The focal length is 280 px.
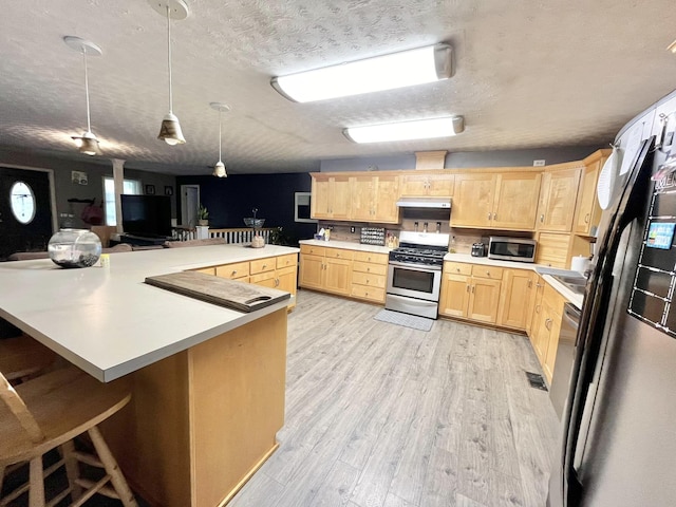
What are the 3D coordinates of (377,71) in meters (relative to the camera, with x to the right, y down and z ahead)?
(0.26, -1.18, 1.80)

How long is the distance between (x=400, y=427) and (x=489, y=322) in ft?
7.52

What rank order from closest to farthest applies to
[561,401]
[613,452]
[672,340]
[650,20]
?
[672,340] < [613,452] < [650,20] < [561,401]

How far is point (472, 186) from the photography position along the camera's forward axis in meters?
3.83

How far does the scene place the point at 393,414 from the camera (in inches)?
77.9

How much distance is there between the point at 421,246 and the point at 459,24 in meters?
3.26

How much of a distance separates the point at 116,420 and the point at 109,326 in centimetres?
66

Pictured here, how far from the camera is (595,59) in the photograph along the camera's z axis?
1.63m

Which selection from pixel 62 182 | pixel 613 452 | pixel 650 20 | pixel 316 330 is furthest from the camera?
pixel 62 182

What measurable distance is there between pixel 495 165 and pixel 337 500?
4186 mm

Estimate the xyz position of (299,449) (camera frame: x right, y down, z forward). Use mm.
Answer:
(-229, 1163, 1646)

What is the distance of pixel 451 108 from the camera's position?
8.11 ft

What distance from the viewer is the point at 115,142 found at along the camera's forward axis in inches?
175

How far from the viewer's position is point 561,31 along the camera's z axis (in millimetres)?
1410

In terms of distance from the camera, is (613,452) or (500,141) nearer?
(613,452)

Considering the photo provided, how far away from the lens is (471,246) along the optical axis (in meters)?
4.12

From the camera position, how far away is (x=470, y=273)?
11.9 ft

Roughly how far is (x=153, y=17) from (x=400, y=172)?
341 cm

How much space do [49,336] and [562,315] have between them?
2.90 m

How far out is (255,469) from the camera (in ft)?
4.86

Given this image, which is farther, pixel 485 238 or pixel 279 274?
pixel 485 238

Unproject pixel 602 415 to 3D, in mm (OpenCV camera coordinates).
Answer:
(871, 534, 913)
